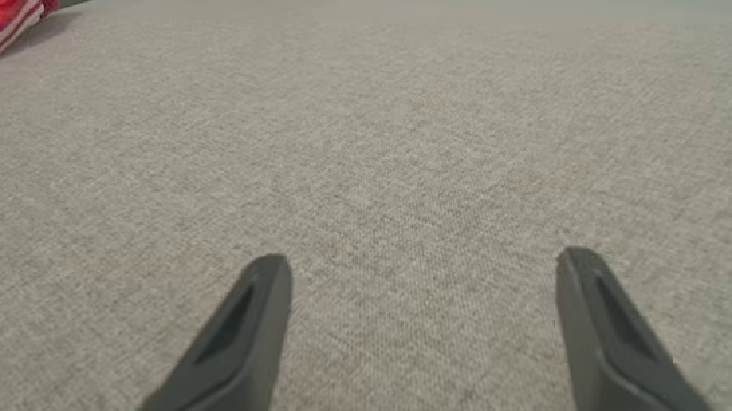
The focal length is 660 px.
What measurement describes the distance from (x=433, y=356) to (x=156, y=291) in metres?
0.07

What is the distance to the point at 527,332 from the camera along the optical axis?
0.12m

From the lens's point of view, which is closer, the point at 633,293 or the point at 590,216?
the point at 633,293

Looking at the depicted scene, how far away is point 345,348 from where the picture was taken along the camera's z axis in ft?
0.43

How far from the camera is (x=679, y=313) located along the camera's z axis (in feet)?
0.39

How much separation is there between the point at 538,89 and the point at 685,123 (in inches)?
2.04

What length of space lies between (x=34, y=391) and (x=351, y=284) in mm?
71

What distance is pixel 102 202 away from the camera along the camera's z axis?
208 millimetres

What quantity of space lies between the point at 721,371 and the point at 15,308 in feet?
0.53

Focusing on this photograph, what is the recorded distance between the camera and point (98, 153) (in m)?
0.24

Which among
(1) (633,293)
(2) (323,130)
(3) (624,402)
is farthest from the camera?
(2) (323,130)

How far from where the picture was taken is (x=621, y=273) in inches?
5.19

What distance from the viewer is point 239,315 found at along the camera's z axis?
3.66 inches

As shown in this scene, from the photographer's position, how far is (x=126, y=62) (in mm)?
338

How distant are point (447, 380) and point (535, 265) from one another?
3.6 centimetres

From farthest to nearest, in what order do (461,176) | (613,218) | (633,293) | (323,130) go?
(323,130)
(461,176)
(613,218)
(633,293)

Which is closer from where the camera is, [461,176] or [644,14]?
[461,176]

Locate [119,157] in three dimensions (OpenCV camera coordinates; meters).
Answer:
(-0.084, -0.016, 0.235)

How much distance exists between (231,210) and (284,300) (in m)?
0.09

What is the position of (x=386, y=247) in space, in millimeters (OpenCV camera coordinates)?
(5, 10, 157)

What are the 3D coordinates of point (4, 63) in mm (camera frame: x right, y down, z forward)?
(-203, -80, 387)

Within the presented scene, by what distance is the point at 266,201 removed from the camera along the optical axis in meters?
0.19
